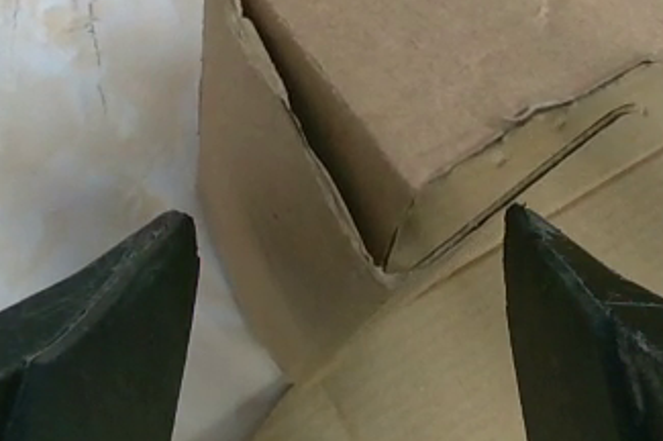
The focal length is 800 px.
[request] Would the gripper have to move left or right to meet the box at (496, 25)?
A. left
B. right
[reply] B
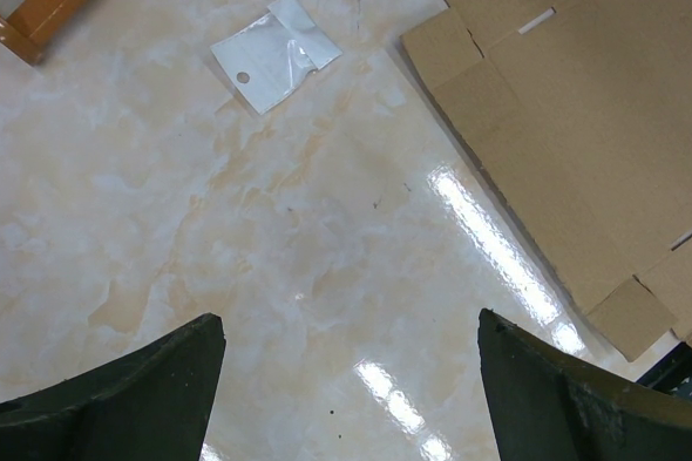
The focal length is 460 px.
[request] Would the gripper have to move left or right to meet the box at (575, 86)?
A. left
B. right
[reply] B
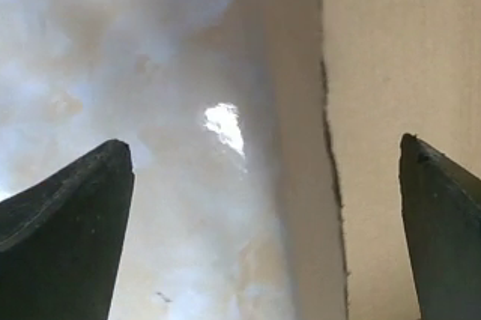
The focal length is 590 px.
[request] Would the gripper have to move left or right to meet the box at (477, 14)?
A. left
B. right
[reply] B
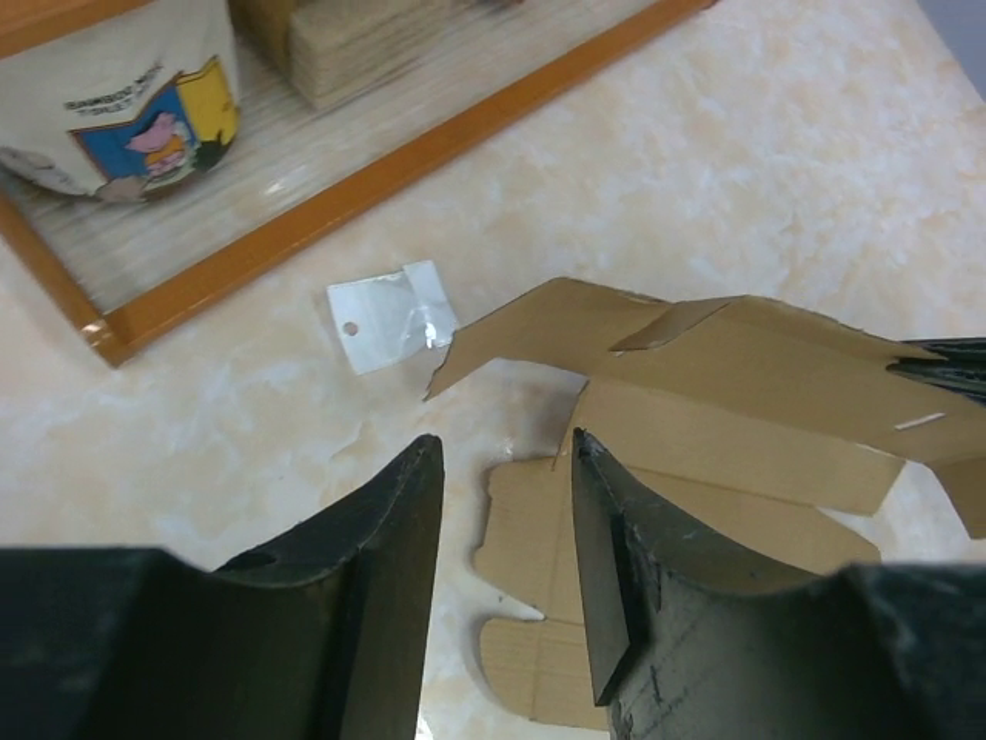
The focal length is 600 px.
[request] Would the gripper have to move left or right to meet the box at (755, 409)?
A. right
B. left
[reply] A
